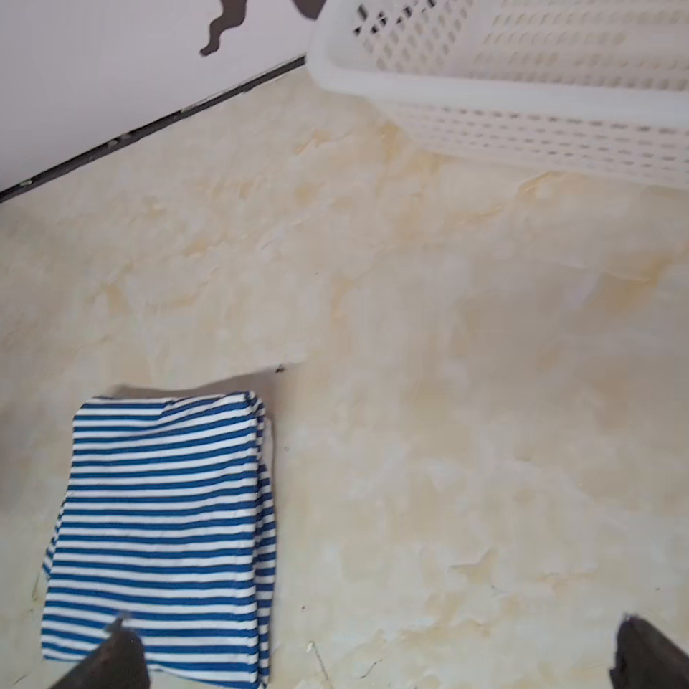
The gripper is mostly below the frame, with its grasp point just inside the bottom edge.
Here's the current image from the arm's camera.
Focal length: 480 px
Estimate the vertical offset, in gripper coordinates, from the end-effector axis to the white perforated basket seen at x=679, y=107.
Up by 91 millimeters.
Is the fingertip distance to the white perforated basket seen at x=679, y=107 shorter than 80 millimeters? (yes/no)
No.
